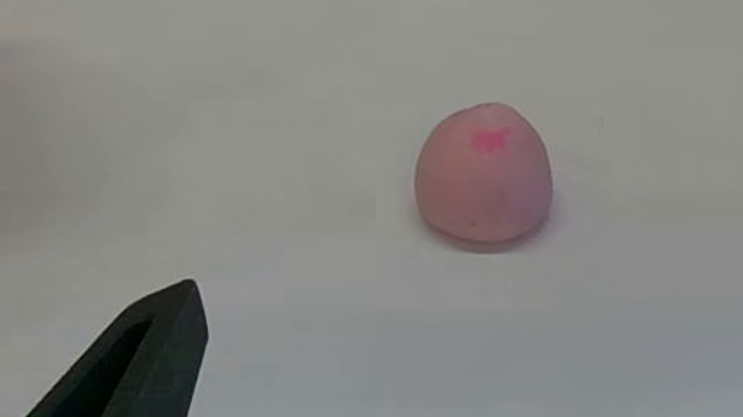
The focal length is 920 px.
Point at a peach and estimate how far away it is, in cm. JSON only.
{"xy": [484, 174], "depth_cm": 37.2}
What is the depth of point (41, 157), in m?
0.443
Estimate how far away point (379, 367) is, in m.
0.343
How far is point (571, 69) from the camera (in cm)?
51.3
